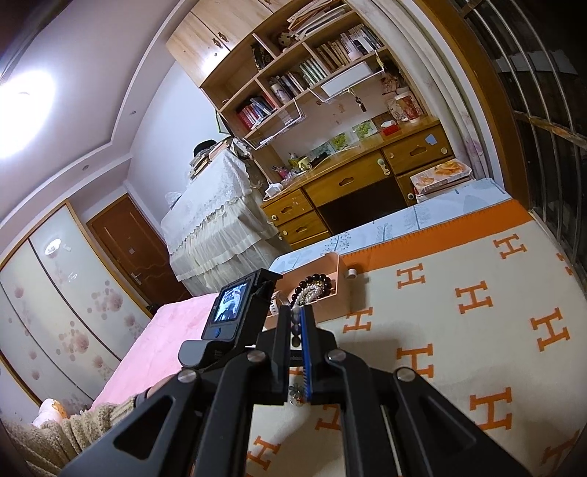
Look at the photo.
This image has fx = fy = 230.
Comparing the spot at pixel x=413, y=346 and the spot at pixel x=167, y=152, the smaller distance from the camera belongs to the spot at pixel x=413, y=346.
The spot at pixel x=440, y=339 lies at a distance from the spot at pixel x=413, y=346 of about 4 centimeters.
Weighing the spot at pixel x=185, y=151 against the spot at pixel x=259, y=181 for camera distance, the nearer is the spot at pixel x=259, y=181.
A string stretched from the spot at pixel x=167, y=152 to the spot at pixel x=259, y=181 would measure 147 centimeters.
